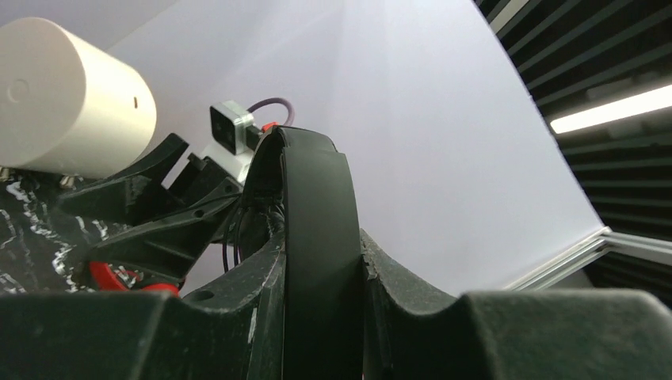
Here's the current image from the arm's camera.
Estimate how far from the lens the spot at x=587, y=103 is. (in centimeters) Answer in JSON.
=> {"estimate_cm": 229.5}
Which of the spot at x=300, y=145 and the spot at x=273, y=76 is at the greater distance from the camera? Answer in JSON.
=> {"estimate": "spot at x=273, y=76"}
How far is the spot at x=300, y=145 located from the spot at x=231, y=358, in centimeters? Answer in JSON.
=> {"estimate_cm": 8.5}
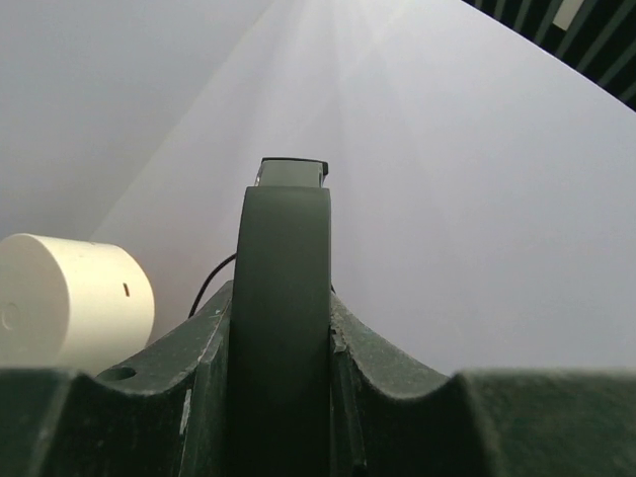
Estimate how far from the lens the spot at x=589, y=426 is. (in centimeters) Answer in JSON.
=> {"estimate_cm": 3.3}
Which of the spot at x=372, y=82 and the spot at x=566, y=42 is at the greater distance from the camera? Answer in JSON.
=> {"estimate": "spot at x=566, y=42"}
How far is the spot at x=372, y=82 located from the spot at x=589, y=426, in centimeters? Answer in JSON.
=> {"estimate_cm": 82.8}
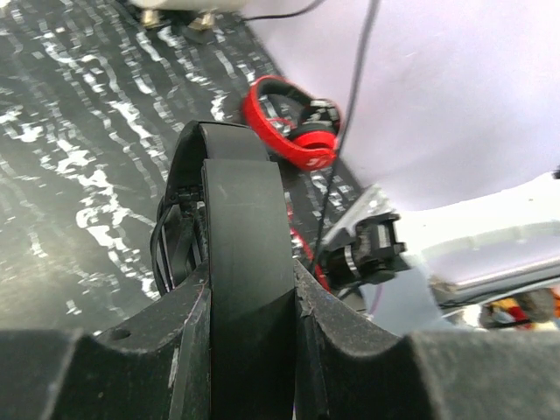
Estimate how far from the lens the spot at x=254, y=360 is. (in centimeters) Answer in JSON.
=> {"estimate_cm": 10.1}
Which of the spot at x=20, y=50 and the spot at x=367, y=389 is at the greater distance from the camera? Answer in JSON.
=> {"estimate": "spot at x=20, y=50"}
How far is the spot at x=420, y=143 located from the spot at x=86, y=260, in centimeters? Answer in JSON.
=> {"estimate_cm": 62.7}
